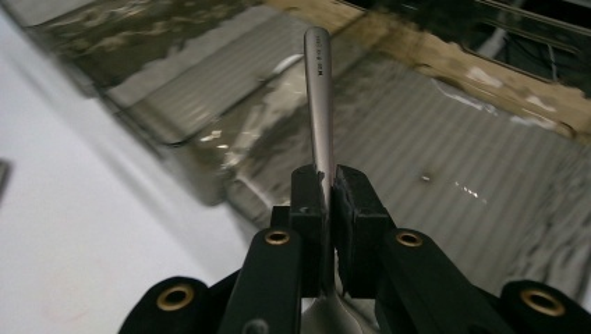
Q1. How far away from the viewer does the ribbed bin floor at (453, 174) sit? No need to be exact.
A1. Roughly 9 in from the viewpoint.

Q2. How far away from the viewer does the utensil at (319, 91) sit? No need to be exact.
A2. Roughly 4 in from the viewpoint.

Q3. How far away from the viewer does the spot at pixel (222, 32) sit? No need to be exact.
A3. Roughly 14 in from the viewpoint.

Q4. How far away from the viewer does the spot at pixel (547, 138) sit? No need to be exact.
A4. Roughly 10 in from the viewpoint.

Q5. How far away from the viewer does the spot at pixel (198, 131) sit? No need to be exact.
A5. Roughly 7 in from the viewpoint.

